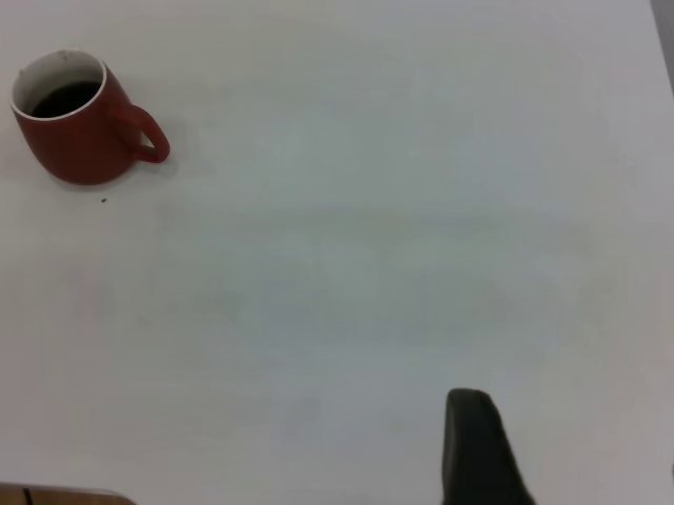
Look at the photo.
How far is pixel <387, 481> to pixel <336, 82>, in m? 0.382 m
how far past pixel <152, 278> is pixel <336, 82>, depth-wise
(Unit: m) 0.105 m
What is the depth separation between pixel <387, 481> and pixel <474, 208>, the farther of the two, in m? 0.112 m
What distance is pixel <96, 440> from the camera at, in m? 0.468 m
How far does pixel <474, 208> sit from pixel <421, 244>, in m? 0.060 m
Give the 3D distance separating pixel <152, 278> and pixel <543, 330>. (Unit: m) 0.319 m
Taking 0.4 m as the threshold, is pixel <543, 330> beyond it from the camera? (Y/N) Y
